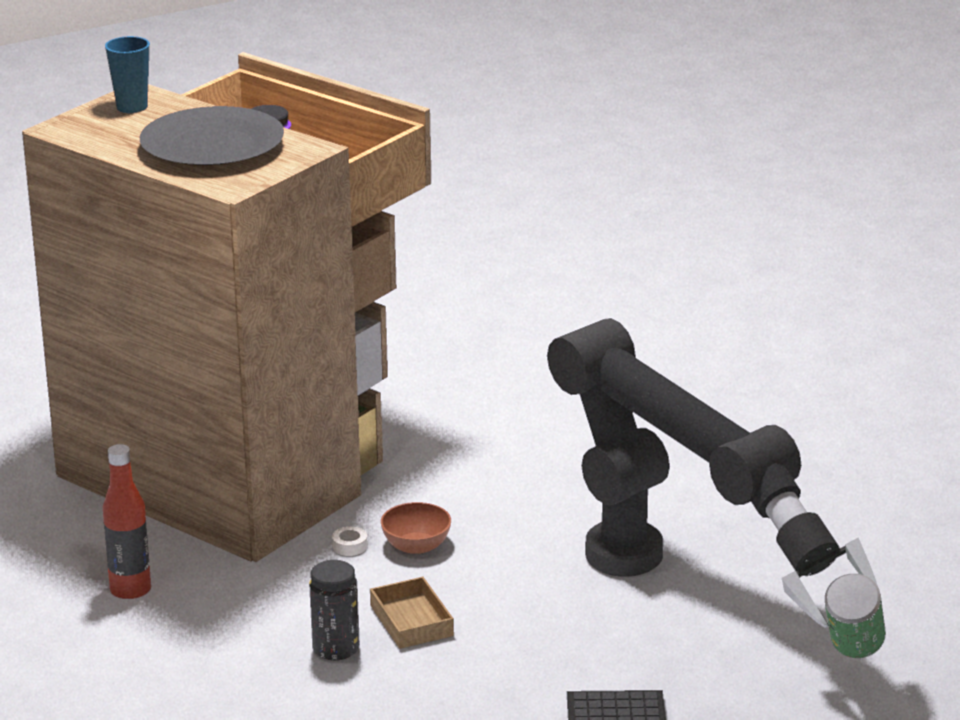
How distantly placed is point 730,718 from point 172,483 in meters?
0.94

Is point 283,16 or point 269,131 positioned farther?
point 283,16

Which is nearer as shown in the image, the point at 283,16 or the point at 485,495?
the point at 485,495

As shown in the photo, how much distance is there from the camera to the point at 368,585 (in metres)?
3.89

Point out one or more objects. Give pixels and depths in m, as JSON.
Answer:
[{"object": "cup", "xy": [129, 72], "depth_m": 3.922}, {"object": "tray", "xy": [411, 612], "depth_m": 3.824}]

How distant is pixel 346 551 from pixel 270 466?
17.4 cm

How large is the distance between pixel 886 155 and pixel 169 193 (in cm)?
191.3

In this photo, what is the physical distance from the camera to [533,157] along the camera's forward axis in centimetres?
522.1

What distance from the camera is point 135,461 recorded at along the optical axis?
158.79 inches

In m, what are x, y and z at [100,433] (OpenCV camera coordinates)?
(-0.573, 0.111, 4.061)

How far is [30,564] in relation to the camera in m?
3.95

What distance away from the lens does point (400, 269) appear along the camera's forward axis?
4797 mm

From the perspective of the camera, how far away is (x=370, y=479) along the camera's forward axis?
4.16 m

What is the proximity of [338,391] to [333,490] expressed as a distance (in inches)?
6.41

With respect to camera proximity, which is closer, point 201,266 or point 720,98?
point 201,266

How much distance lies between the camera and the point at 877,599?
3523 mm

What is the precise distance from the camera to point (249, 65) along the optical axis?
13.765 feet

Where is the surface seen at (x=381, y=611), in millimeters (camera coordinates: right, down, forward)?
(-139, 355, 3798)
